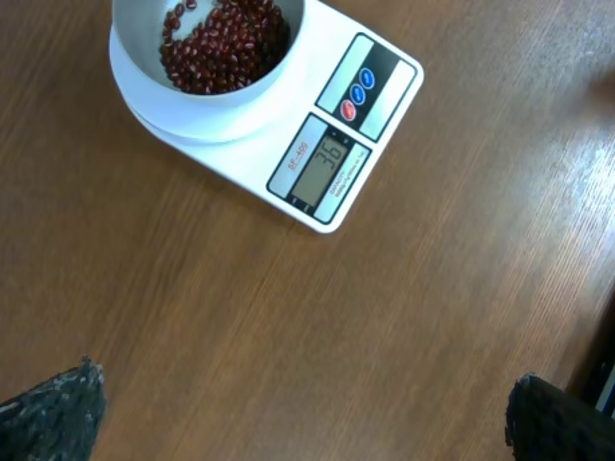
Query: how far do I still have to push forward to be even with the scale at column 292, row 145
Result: 254 millimetres
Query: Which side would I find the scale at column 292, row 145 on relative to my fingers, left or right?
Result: Left
